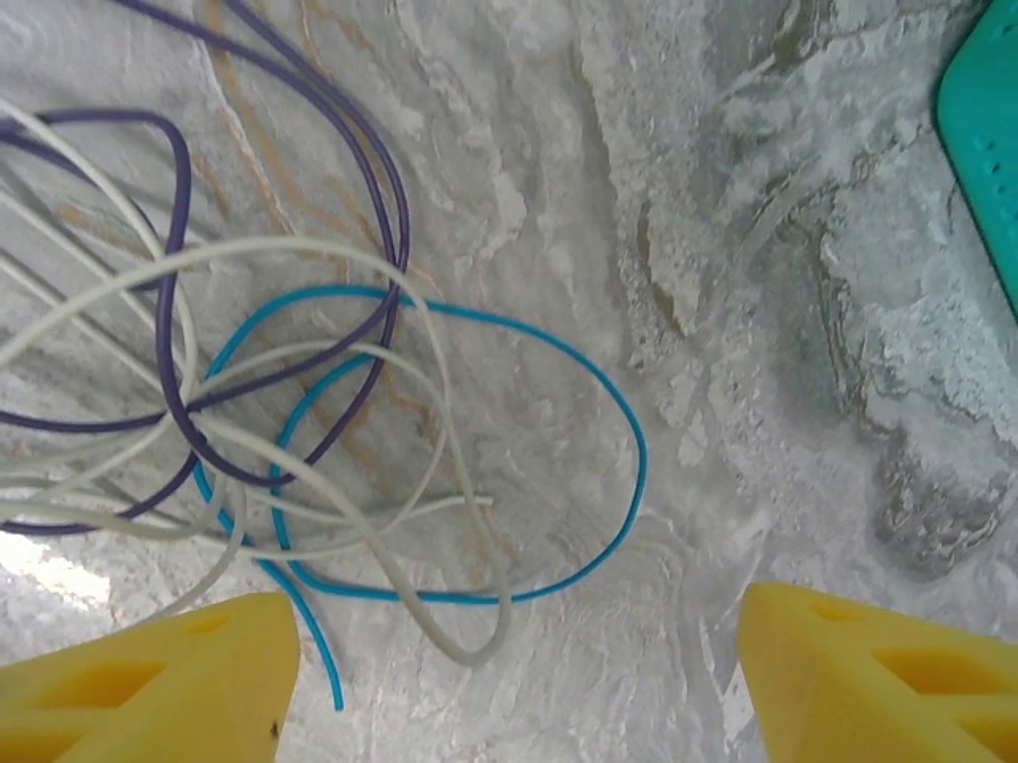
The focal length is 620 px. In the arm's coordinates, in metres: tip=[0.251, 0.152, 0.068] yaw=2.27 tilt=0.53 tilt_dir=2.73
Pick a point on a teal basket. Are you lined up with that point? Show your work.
Teal basket: pixel (977, 99)
Where the gripper would land: (399, 491)
Error right in the image ≈ 0.178 m
Error up in the image ≈ 0.095 m
Image right, in the arm's axes = (cos(yaw), sin(yaw)) = (cos(2.27), sin(2.27)) = (-0.644, 0.765)
Image up, in the arm's axes = (-sin(yaw), cos(yaw)) = (-0.765, -0.644)
Move = error right * image right + error up * image up = 0.178 * (-0.644, 0.765) + 0.095 * (-0.765, -0.644) = (-0.187, 0.075) m
Target = tip + move = (0.251, 0.152) + (-0.187, 0.075) = (0.064, 0.227) m
Length of the move = sqrt((-0.187)^2 + 0.075^2) = 0.201 m
Lined up (within 0.02 m)? 0.201 >= 0.02, so no
